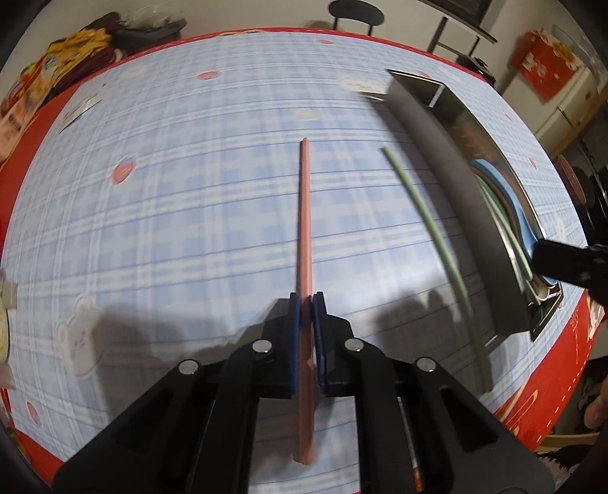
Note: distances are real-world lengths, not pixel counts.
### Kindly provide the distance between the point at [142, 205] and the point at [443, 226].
I get 23.4 centimeters.

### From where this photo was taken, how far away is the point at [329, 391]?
6.5 centimeters.

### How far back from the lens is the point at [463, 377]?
That's 12.0 centimeters.

